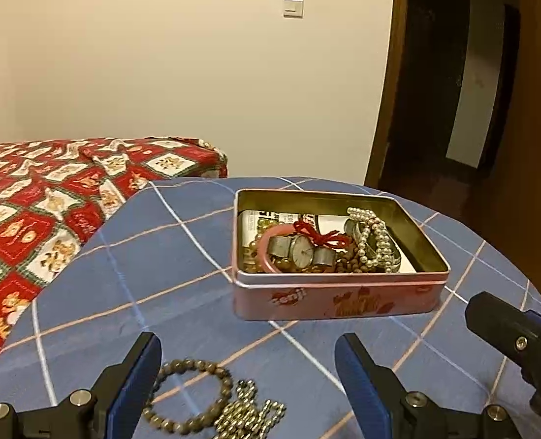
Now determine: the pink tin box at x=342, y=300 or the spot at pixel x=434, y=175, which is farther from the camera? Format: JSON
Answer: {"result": "spot at pixel x=434, y=175"}
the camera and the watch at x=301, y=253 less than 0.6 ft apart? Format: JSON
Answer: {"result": false}
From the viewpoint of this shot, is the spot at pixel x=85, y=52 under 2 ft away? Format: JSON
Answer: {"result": false}
